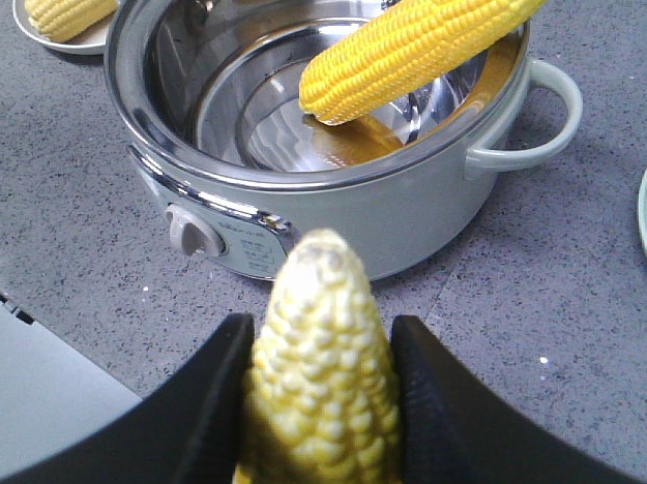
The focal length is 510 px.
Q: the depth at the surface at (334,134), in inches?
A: 14.5 inches
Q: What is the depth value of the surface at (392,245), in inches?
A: 11.4 inches
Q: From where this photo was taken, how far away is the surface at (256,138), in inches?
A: 15.0 inches
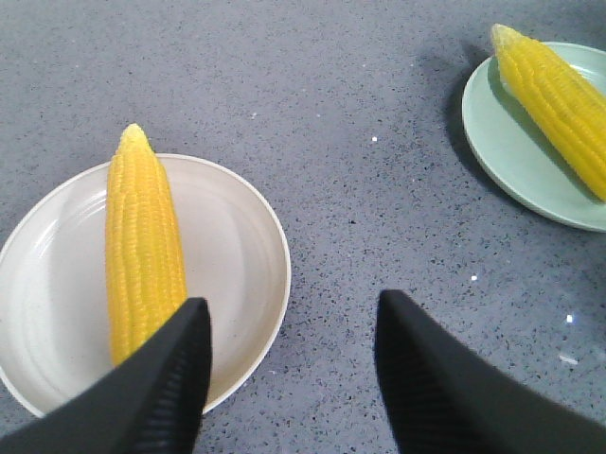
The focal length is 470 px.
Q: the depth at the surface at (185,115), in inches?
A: 16.4 inches
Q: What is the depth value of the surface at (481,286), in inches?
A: 13.3 inches
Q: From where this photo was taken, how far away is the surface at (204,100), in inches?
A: 16.8 inches
